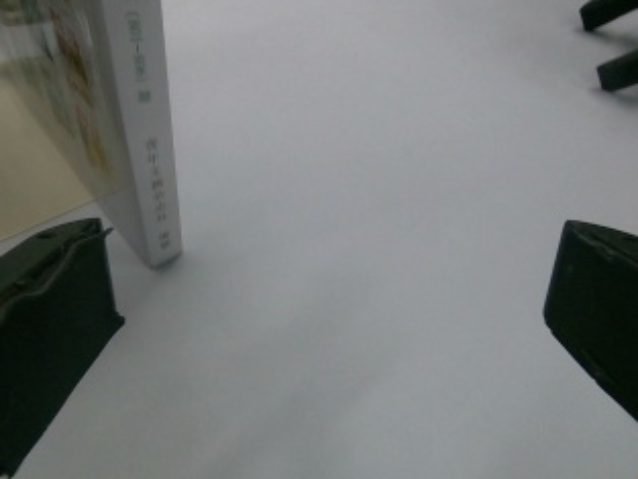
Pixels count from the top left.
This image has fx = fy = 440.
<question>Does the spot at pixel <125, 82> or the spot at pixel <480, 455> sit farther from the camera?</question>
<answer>the spot at pixel <480, 455></answer>
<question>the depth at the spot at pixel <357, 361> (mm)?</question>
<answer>188 mm</answer>
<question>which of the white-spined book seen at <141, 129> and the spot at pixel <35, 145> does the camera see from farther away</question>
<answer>the spot at pixel <35, 145></answer>
